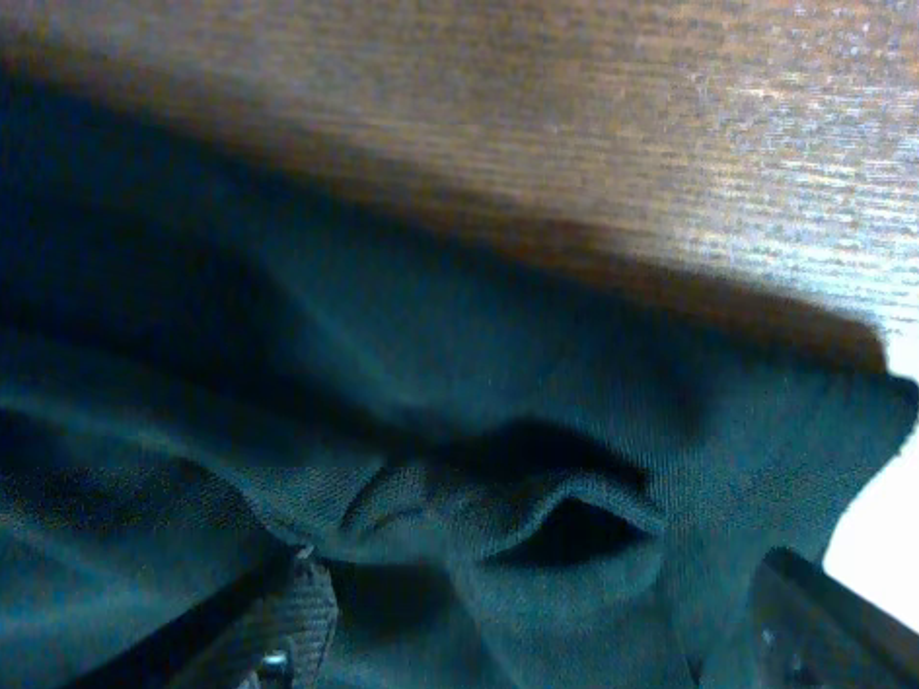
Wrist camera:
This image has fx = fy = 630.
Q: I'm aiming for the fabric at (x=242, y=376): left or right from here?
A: For the fabric at (x=242, y=376), it's left.
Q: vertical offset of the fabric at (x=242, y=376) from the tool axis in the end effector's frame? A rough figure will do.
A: Roughly 15 mm up.
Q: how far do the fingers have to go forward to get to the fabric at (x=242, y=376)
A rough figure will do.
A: Still 37 mm.
